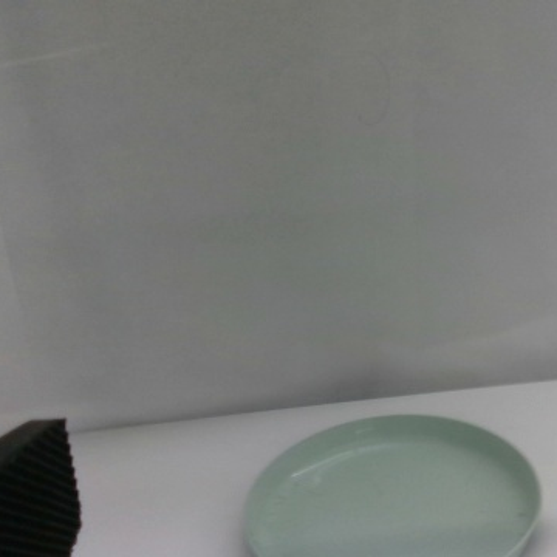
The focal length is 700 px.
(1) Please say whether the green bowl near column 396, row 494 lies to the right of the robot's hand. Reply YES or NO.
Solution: YES
